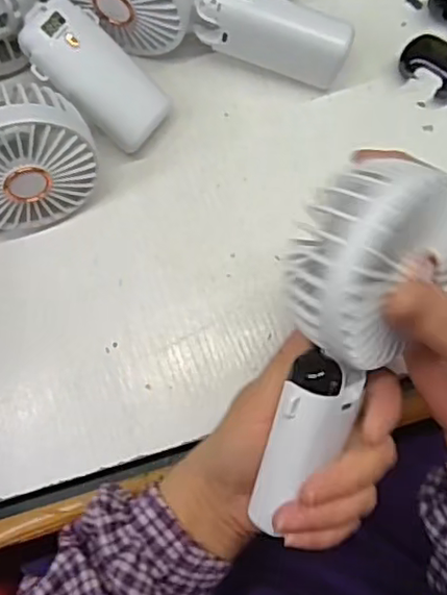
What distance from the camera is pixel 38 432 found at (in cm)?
39.4

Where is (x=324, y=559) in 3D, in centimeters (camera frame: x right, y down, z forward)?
(7.3, 18.9, 44.7)

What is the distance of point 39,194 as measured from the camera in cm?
37.4

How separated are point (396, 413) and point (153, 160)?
0.228 metres

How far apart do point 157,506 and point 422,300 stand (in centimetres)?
18.7

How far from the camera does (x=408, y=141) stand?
412 millimetres

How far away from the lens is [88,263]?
1.348 ft

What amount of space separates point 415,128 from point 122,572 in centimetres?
31.9

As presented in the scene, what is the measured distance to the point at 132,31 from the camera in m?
0.402

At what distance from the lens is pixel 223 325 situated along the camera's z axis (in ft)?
1.308

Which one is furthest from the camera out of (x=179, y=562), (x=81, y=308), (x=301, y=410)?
(x=81, y=308)

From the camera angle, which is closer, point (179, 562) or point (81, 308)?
point (179, 562)

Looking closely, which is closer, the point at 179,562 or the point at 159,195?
the point at 179,562

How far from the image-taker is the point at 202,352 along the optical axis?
0.397 metres

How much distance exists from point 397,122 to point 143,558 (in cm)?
30.6

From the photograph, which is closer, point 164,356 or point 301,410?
point 301,410

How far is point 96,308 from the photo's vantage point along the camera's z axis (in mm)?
405

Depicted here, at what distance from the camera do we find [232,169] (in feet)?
1.371

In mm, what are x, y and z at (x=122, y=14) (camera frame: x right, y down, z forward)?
(-61, -171, 393)

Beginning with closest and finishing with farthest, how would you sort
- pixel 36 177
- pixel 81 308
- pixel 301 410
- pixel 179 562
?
pixel 301 410, pixel 179 562, pixel 36 177, pixel 81 308

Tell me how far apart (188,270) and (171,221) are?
0.113 feet

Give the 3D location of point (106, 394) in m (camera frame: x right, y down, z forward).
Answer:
(-0.074, 0.062, 0.396)
